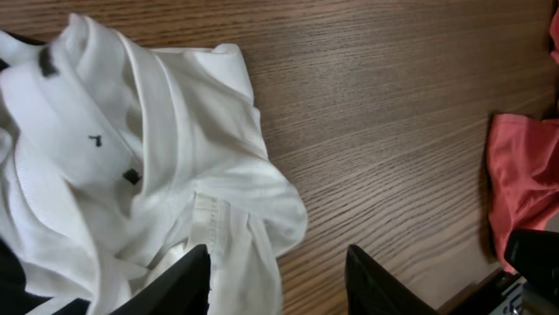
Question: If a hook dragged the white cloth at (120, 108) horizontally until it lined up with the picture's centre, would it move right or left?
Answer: right

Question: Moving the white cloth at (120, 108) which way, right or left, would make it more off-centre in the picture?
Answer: left

